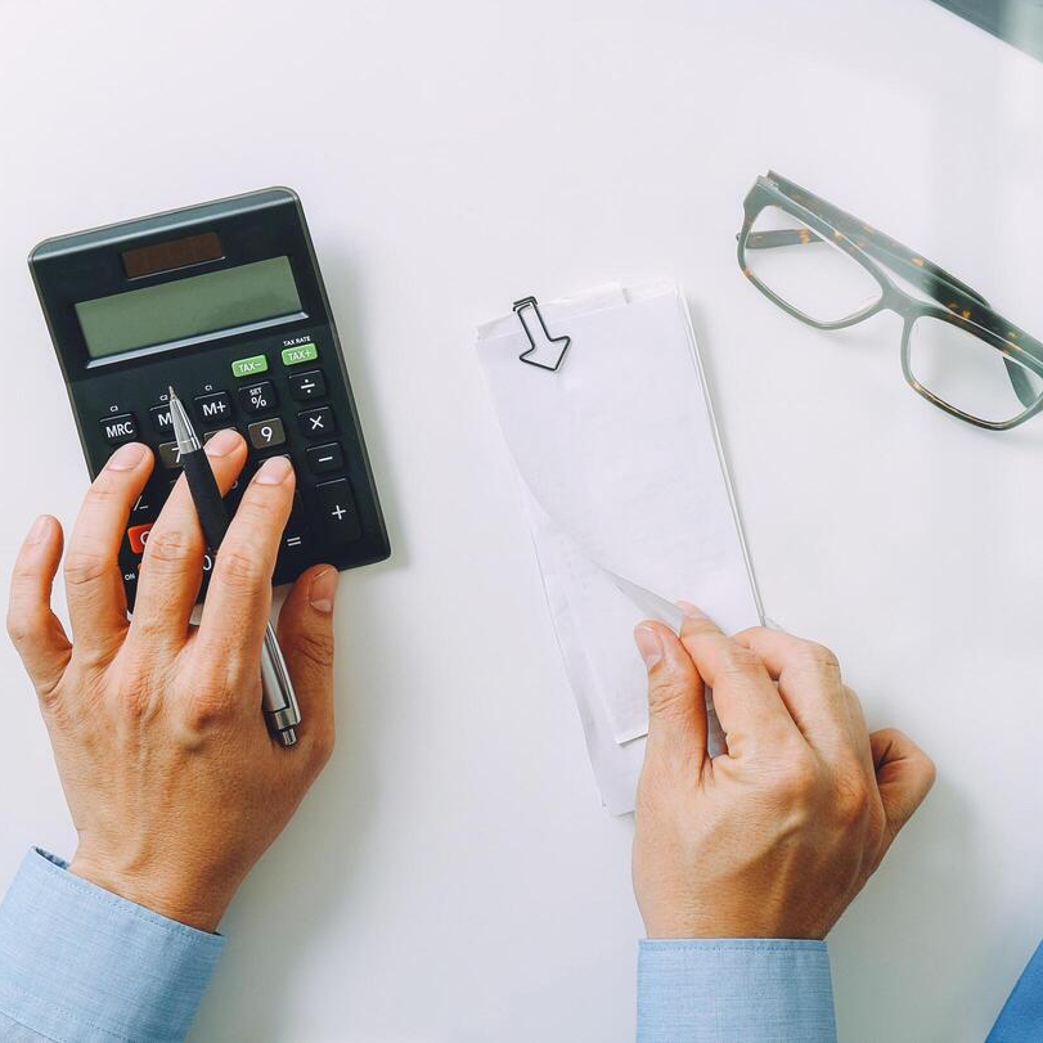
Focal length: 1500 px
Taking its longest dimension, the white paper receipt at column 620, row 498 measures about 7.9in.
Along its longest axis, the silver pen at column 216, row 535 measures 5.3in.
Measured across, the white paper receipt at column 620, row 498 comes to 3.2in.
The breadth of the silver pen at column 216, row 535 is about 0.4in.
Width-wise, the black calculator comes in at 4.4in.
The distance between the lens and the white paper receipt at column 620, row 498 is 22.7in.
